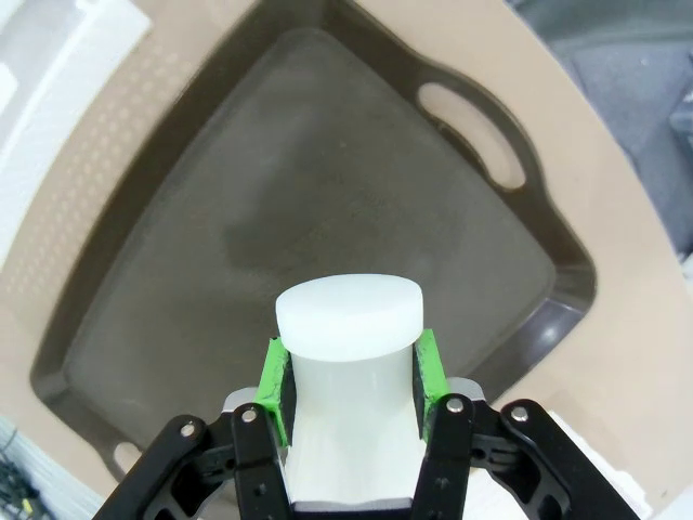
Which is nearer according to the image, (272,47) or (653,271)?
(272,47)

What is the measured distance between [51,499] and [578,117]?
1.028m

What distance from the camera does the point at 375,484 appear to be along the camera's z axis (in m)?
0.134

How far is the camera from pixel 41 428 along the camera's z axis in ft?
0.987

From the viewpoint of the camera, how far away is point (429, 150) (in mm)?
227

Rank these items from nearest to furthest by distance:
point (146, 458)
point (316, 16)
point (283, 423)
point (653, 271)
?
1. point (146, 458)
2. point (283, 423)
3. point (316, 16)
4. point (653, 271)

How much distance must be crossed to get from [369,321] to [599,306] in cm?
24.9

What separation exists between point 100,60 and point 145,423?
0.288 m

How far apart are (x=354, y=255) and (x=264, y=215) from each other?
0.203 feet

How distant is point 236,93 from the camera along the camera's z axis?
211 millimetres

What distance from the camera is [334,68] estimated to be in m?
0.209

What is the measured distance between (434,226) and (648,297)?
0.713 ft

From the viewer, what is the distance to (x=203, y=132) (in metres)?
0.217

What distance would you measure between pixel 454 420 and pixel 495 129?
186 millimetres

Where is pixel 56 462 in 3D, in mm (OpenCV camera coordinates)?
(-333, 222, 318)

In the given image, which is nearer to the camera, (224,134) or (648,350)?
(224,134)

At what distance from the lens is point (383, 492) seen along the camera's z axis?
0.443ft

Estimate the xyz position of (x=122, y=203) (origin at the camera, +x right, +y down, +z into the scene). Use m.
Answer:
(-0.146, -0.042, 0.223)

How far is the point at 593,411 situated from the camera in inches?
12.16

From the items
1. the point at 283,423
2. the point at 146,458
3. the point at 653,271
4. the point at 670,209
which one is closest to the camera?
the point at 146,458

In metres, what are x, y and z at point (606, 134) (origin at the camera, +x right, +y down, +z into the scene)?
(0.188, -0.097, 0.228)

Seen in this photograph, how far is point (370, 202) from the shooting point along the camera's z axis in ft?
0.777

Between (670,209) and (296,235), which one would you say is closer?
(296,235)
